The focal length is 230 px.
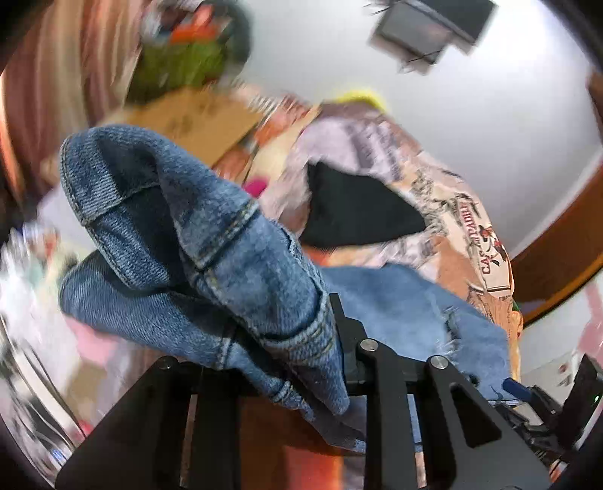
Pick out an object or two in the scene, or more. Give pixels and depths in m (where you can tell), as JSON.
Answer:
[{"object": "wall screen", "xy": [426, 26]}, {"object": "jeans", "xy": [225, 256], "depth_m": 0.051}]

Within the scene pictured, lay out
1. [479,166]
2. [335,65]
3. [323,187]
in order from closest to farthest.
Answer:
[323,187], [335,65], [479,166]

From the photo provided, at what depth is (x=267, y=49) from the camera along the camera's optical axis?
1111 mm

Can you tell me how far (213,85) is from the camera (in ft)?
2.566

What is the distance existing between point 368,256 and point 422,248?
0.394 feet

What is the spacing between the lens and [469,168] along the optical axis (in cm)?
138.0

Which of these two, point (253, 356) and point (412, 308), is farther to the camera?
point (412, 308)

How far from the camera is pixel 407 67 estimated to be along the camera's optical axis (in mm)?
1017

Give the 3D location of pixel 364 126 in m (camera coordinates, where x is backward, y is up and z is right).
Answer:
(-0.647, 0.369, 0.194)

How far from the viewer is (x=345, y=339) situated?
0.084m

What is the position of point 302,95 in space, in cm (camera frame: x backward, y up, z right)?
(-134.1, 99.4, -0.3)

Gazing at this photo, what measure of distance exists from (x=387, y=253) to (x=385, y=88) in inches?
52.73

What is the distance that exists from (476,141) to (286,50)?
1.459m

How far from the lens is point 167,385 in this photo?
56 millimetres

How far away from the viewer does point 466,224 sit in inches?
22.77

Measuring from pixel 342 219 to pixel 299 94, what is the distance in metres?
1.333

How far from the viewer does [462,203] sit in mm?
609

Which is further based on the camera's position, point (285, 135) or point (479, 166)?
point (479, 166)
